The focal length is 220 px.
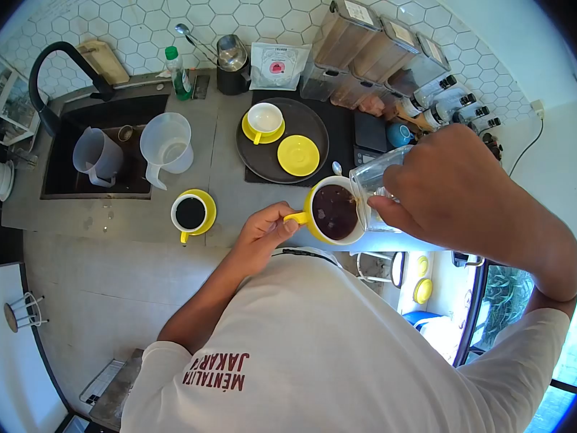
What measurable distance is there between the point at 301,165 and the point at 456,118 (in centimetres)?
66.6

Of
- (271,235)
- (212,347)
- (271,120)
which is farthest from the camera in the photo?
(271,120)

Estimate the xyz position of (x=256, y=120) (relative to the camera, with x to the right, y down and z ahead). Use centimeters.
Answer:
(-8.8, -27.0, 57.6)

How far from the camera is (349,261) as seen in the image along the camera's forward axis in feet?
5.169

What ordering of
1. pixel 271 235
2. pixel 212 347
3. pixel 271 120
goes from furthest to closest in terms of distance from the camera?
pixel 271 120 > pixel 271 235 > pixel 212 347

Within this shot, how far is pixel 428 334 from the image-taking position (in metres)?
0.805

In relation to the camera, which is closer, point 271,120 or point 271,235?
point 271,235

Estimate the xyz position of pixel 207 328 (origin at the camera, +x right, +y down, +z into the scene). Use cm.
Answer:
(-12.7, 17.6, 30.0)

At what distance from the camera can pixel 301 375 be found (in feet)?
0.519

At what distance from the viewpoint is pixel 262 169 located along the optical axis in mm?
612

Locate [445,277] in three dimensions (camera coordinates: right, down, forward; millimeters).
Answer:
(916, 338, 1008)

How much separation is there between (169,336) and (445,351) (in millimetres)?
1300

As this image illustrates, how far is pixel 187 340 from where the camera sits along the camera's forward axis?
29.6 cm

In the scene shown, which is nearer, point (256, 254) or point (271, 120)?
point (256, 254)

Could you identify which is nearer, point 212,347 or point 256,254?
point 212,347

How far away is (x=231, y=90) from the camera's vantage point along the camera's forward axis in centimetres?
59.1

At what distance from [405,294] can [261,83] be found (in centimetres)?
121.1

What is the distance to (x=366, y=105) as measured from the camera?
27.07 inches

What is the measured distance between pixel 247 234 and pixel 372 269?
4.896 ft

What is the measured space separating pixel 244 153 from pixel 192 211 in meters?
0.219

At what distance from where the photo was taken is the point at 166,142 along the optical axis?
514 millimetres

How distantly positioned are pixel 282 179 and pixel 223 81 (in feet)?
1.194

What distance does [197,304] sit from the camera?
31.1 centimetres
